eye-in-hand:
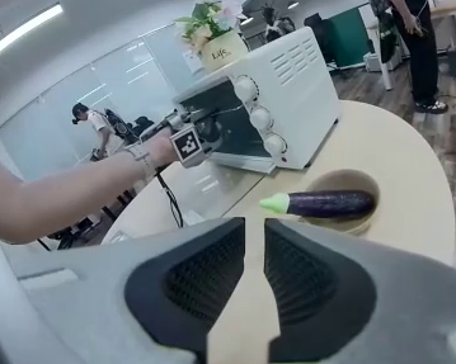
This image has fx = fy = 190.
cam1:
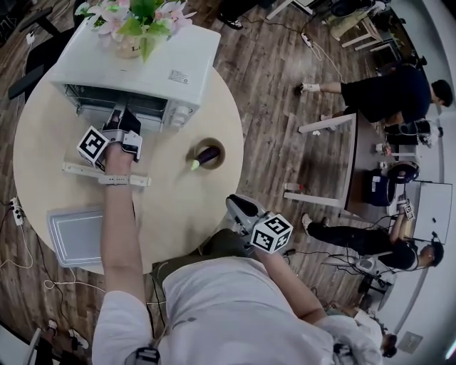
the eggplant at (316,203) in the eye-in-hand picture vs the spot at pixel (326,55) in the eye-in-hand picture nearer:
the eggplant at (316,203) in the eye-in-hand picture
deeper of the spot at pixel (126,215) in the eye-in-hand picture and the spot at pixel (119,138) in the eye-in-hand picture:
the spot at pixel (119,138) in the eye-in-hand picture
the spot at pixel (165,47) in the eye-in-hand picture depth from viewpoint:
327 cm
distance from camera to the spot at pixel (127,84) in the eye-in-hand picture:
320 cm
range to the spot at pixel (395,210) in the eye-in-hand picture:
23 cm
